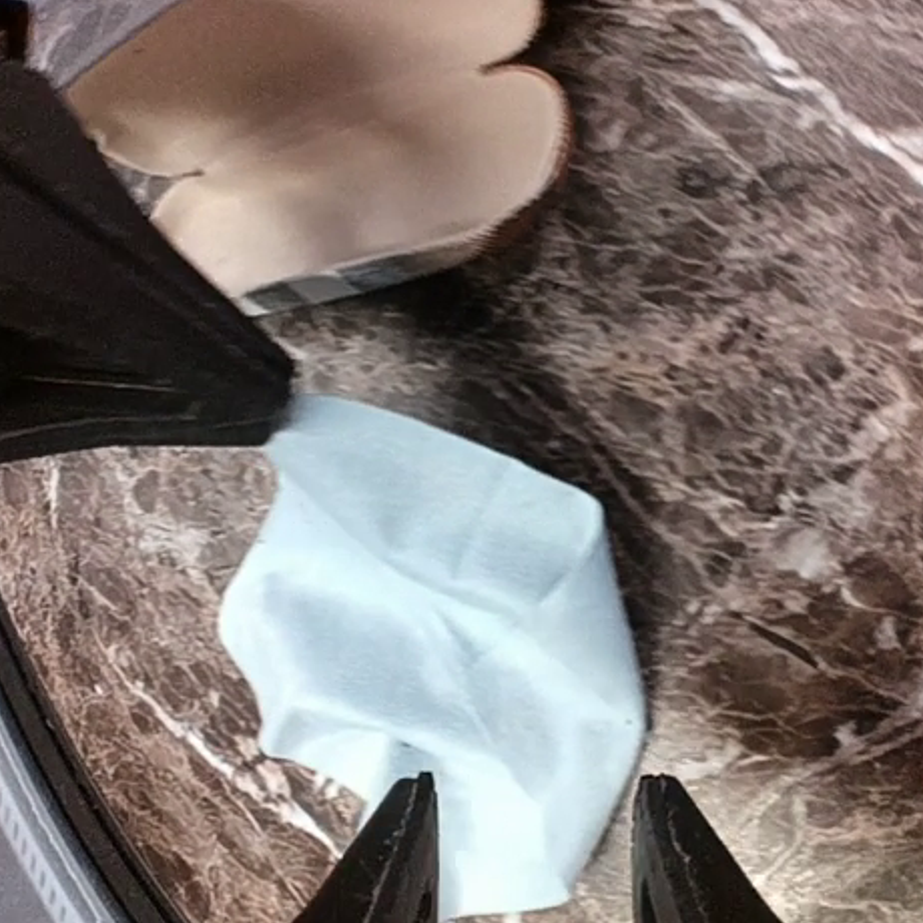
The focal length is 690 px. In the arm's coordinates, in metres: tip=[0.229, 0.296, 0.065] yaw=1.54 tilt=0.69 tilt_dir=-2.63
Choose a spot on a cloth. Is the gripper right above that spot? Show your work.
Cloth: at (424, 619)
Going straight down, the gripper lands at: (627, 727)
Error right in the picture ≈ -0.049 m
Error up in the picture ≈ 0.022 m
Picture right, in the arm's axes = (cos(yaw), sin(yaw)) = (cos(1.54), sin(1.54)) = (0.031, 1.000)
Picture up, in the arm's axes = (-sin(yaw), cos(yaw)) = (-1.000, 0.031)
Move = error right · picture right + error up · picture up = -0.049 · (0.031, 1.000) + 0.022 · (-1.000, 0.031) = (-0.024, -0.048) m
Goal = tip + move = (0.229, 0.296) + (-0.024, -0.048) = (0.205, 0.248) m
Length of the move = √((-0.024)² + (-0.048)²) = 0.054 m
Lined up (within 0.02 m)? 0.054 ≥ 0.02, so no
